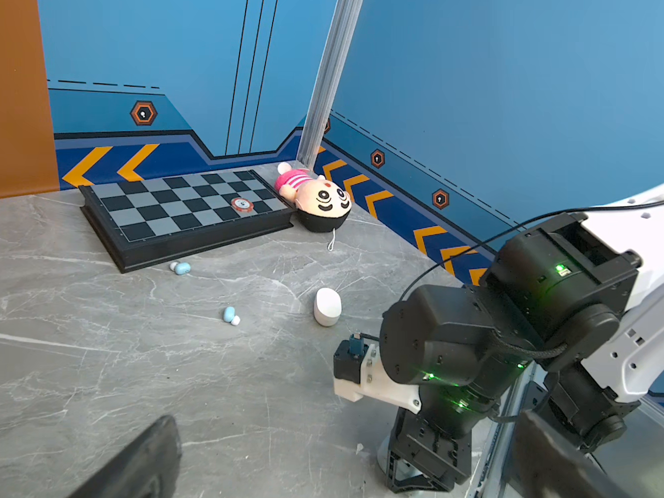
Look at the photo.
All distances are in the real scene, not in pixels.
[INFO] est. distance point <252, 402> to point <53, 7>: 21.7 inches
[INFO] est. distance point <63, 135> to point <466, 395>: 26.3 inches
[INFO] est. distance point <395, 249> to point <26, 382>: 24.3 inches
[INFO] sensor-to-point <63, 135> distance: 21.8 inches
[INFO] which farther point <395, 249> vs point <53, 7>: point <395, 249>
